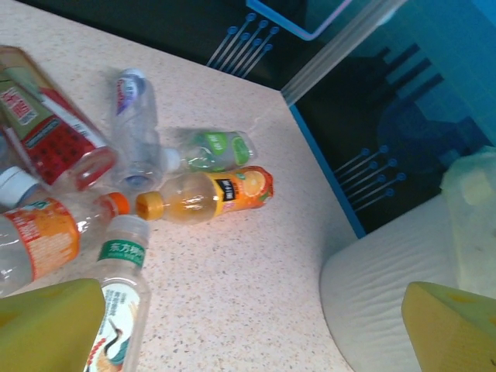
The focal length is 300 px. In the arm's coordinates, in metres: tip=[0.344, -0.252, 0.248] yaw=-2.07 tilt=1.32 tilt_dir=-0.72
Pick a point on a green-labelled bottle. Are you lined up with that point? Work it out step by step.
Green-labelled bottle: at (120, 302)
Spot straight below the gripper: below the image
Error right in the image: about 0.009 m
Error up in the image: about 0.054 m
Image right, in the arm's axes = (cos(yaw), sin(yaw)) = (cos(-2.07), sin(-2.07)) = (-0.479, -0.878)
Image up, in the arm's axes = (-sin(yaw), cos(yaw)) = (0.878, -0.479)
Move = error right * image right + error up * image up = 0.009 * (-0.479, -0.878) + 0.054 * (0.878, -0.479) = (0.043, -0.034) m
Target = tip + move = (0.344, -0.252) + (0.043, -0.034) = (0.387, -0.286) m
Distance to move = sqrt(0.043^2 + (-0.034)^2) = 0.055 m
Lined up (within 0.02 m)? 0.055 >= 0.02, so no
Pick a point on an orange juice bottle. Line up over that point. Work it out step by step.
Orange juice bottle: at (205, 193)
Spot straight below the gripper: below the image
Error right in the image: about 0.067 m
Error up in the image: about 0.199 m
Image right, in the arm's axes = (cos(yaw), sin(yaw)) = (cos(-2.07), sin(-2.07)) = (-0.479, -0.878)
Image up, in the arm's axes = (-sin(yaw), cos(yaw)) = (0.878, -0.479)
Move = error right * image right + error up * image up = 0.067 * (-0.479, -0.878) + 0.199 * (0.878, -0.479) = (0.143, -0.154) m
Target = tip + move = (0.344, -0.252) + (0.143, -0.154) = (0.487, -0.406) m
Distance to move = sqrt(0.143^2 + (-0.154)^2) = 0.210 m
Lined up already (within 0.02 m)? 0.210 >= 0.02, so no
